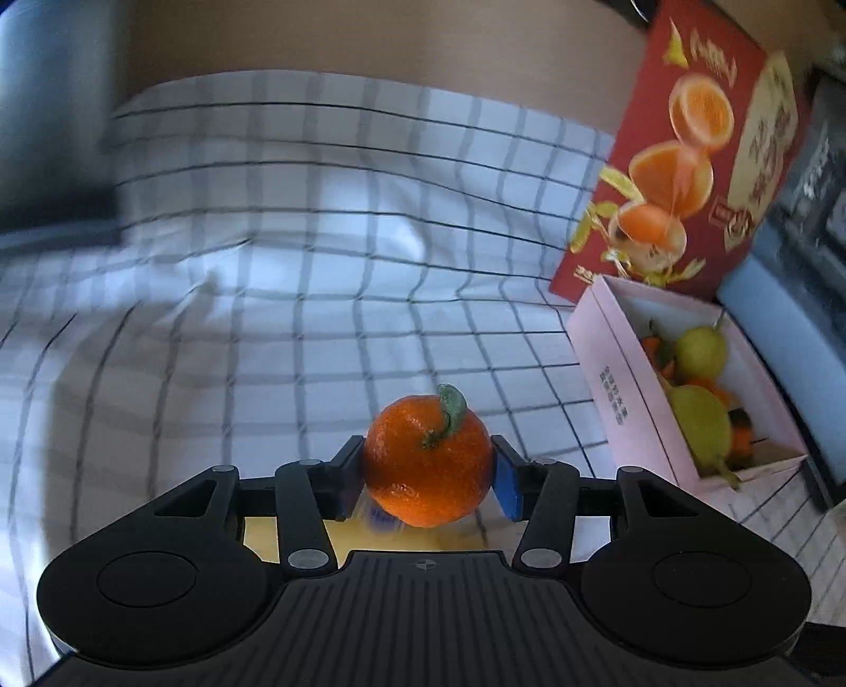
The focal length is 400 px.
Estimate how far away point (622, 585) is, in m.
0.050
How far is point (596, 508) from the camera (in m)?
0.084
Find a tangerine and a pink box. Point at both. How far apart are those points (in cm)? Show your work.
Tangerine: at (427, 463), depth ≈ 12.1 cm
Pink box: at (609, 323), depth ≈ 29.5 cm
Difference in the image plane ≈ 15.8 cm
Depth difference = 29.5 - 12.1 = 17.4 cm
Straight-line distance = sqrt(difference in the image plane^2 + depth difference^2) = sqrt(15.8^2 + 17.4^2) = 23.5 cm
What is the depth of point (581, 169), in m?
0.370
